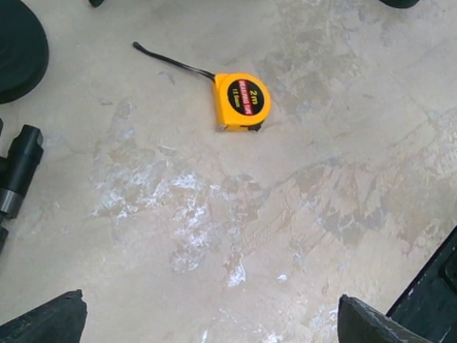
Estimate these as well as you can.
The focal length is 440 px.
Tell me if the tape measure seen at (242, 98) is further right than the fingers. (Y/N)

Y.

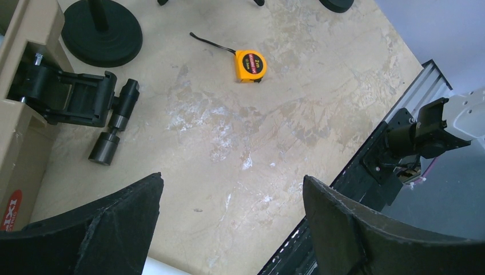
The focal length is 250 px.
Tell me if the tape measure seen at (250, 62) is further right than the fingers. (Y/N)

Y.

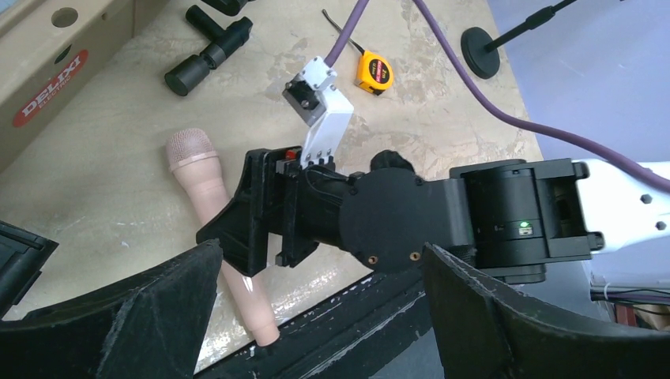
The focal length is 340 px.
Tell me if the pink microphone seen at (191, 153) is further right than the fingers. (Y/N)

N.

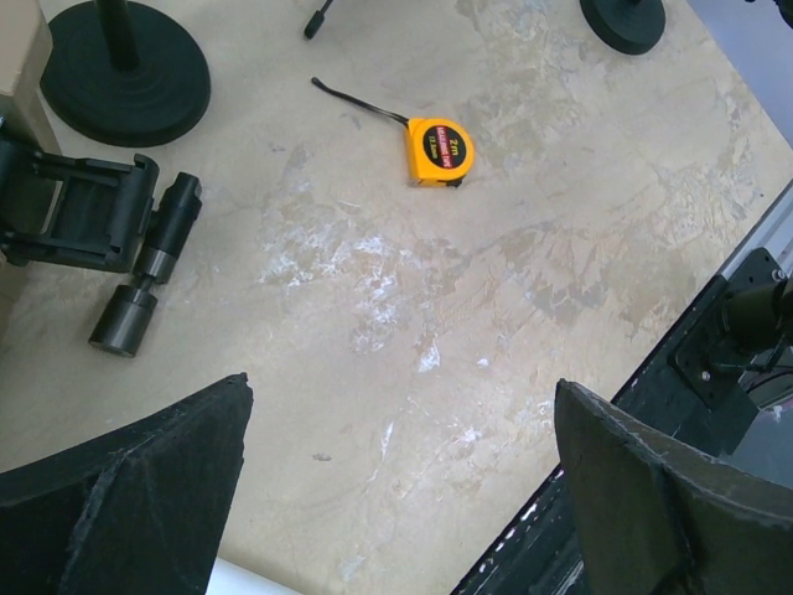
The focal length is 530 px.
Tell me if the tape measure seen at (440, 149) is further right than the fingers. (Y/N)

Y.

